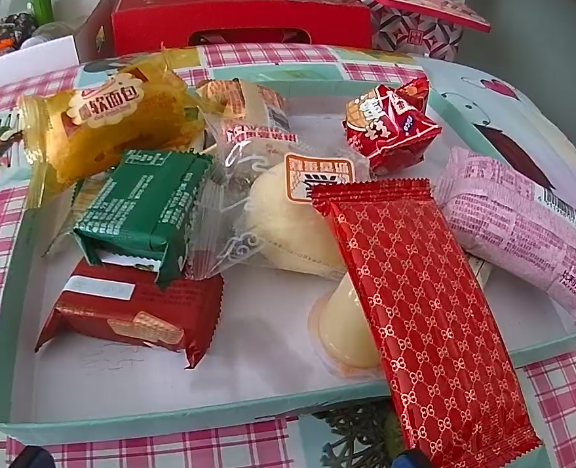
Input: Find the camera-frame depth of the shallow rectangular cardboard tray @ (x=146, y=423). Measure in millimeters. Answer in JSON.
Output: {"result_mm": 119}
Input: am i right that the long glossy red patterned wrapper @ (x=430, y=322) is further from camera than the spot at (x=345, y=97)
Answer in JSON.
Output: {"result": false}
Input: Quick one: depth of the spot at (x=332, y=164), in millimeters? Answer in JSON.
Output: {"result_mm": 178}
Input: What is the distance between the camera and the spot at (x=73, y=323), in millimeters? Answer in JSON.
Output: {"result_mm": 149}
